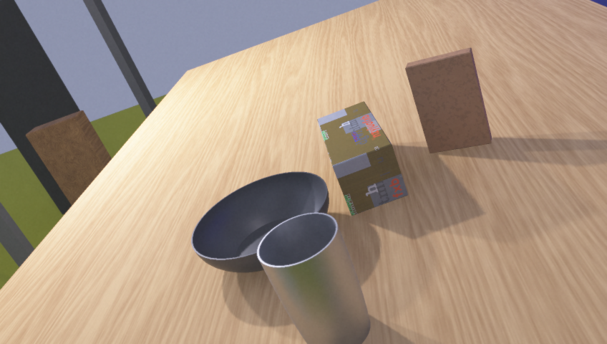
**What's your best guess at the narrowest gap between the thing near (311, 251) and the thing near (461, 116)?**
~20 centimetres.

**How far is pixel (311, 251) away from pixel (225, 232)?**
~16 centimetres.

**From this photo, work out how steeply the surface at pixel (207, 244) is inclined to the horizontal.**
~56 deg.

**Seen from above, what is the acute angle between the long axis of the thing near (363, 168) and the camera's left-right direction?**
~85 deg.

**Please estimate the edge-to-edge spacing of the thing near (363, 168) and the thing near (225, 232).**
~1 centimetre.

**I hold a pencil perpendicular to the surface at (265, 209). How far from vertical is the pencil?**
~41 deg.

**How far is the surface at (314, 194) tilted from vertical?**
~37 deg.

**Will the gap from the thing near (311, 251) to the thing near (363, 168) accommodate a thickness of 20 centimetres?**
No.

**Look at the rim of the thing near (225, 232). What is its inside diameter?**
~12 centimetres.

